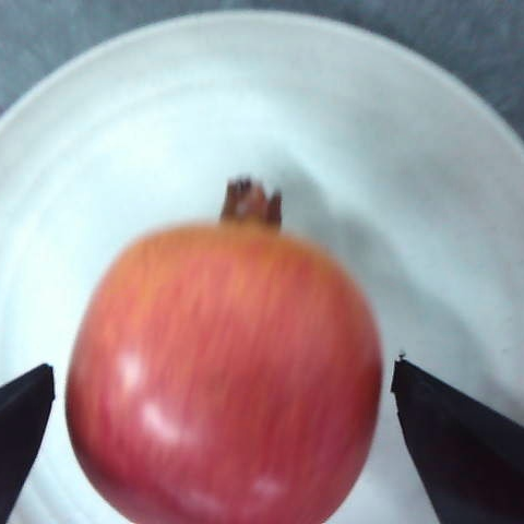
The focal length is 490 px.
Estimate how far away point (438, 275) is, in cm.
15.3
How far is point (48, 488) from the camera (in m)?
0.162
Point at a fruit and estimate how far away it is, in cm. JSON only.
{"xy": [223, 381], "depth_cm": 8.7}
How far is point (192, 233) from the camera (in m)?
0.105
